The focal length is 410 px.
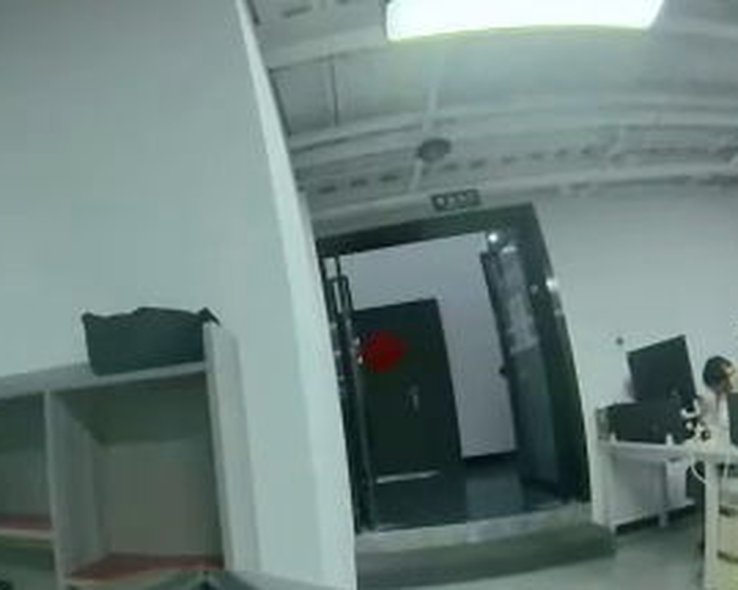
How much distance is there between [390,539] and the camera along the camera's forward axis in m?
2.793

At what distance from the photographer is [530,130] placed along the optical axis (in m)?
2.605

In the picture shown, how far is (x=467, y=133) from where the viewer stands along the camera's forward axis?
2524mm

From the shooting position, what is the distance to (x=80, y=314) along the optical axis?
588mm

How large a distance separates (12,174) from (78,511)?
74.1 centimetres

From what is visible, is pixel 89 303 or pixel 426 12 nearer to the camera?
pixel 89 303

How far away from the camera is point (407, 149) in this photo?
103.70 inches

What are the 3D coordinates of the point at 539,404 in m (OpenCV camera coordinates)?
(1.447, 0.863, 3.490)

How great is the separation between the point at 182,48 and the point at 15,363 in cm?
74.1

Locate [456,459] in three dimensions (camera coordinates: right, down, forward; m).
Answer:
(0.854, 1.452, 3.718)

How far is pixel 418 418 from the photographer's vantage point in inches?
149.25

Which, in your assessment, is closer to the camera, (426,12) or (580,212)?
(426,12)

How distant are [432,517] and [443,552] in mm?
433

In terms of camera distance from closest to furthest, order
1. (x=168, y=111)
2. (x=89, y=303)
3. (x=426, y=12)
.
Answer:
(x=89, y=303) → (x=168, y=111) → (x=426, y=12)

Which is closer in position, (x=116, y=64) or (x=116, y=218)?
(x=116, y=218)

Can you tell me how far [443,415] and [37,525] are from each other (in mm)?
3668

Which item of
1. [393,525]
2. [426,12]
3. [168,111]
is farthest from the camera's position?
[393,525]

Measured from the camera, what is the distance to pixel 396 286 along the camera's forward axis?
402.5cm

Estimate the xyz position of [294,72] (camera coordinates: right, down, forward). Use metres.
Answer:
(-0.302, -1.103, 1.950)

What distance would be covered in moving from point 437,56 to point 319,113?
0.722 meters

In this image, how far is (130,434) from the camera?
1.783 feet

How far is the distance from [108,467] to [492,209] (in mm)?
3556

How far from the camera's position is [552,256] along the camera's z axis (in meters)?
3.460
